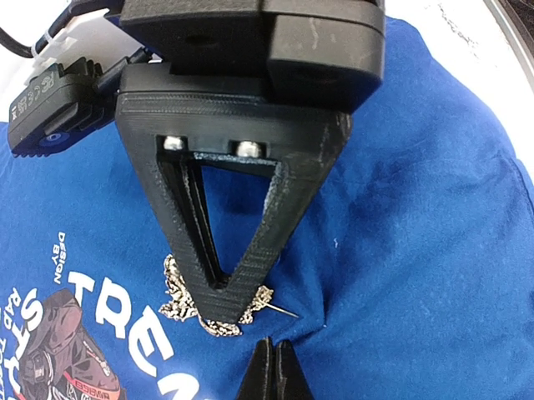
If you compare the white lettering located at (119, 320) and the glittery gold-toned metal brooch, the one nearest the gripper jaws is the glittery gold-toned metal brooch.
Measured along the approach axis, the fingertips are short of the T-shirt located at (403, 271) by 1.0 in.
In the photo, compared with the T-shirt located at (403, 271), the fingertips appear lower.
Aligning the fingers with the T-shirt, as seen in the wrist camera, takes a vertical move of 0.6 in up.
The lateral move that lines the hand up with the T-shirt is 2.2 in right.
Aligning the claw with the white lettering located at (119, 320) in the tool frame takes 3.4 in left and 1.1 in down.
